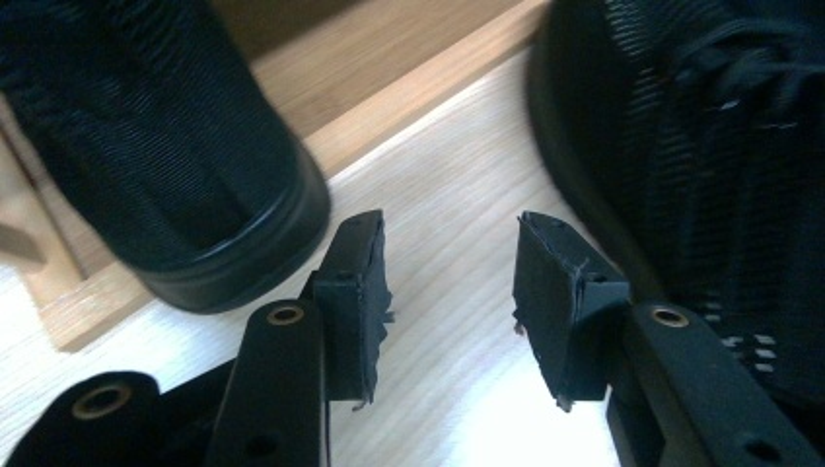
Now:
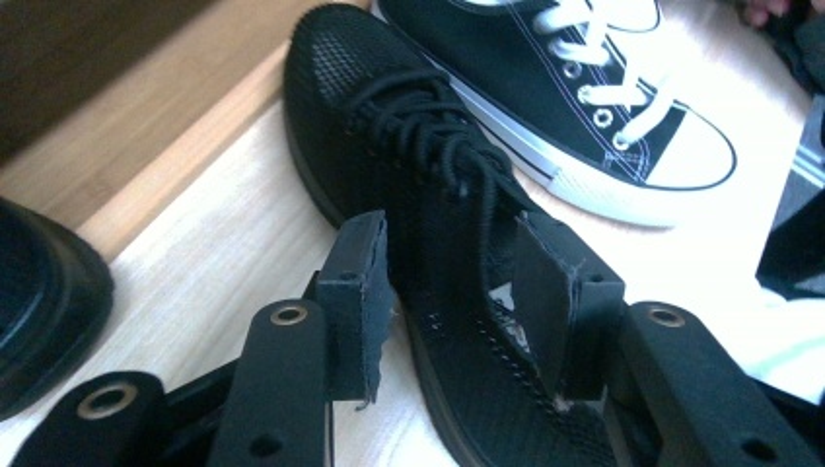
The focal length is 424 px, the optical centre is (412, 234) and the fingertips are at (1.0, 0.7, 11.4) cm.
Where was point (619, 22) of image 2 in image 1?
out of view
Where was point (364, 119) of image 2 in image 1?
[699, 69]
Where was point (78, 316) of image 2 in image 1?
[306, 227]
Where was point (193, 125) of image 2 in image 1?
[432, 59]
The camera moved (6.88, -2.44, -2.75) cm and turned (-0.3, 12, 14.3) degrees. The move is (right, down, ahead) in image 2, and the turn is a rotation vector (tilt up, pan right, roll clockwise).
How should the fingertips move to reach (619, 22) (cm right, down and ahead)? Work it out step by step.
Same point in image 1: out of view, so can't triangulate
Depth by eye: about 26.1 cm
Right of the camera: about 12.9 cm
Down from the camera: about -13.2 cm
From the fingertips = (right, down, depth) - fingertips = (12.9, -13.2, 26.1) - (1.0, 0.7, 11.4) = (11.9, -13.9, 14.7) cm
Between the fingers? no
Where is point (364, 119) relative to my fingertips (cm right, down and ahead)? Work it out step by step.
Same point in image 1: (699, 69)
Lens distortion: small
With the camera's turn undone = (699, 69) rotated by (0.3, -12, -14.3) degrees = (542, 33)
Shift in x = 542 - 364 = 178 px
Pixels from centre = 542 - 412 = 130 px
Depth = (focal length * move right - pixels from centre * move ahead) / shift = (424 * 6.88 - 130 * (-2.75)) / 178 = (2917.12 - (-357.5)) / 178 = 3274.62 / 178 = 18.4 cm
Right of the camera = (x - centre x) * depth / focal length = (364 - 412) * 18.4 / 424 = -2.1 cm
Down from the camera = (y - centre y) * depth / focal length = (119 - 234) * 18.4 / 424 = -5.0 cm
From the fingertips = (right, down, depth) - fingertips = (-2.1, -5.0, 18.4) - (1.0, 0.7, 11.4) = (-3.1, -5.7, 7.0) cm
Between the fingers? no
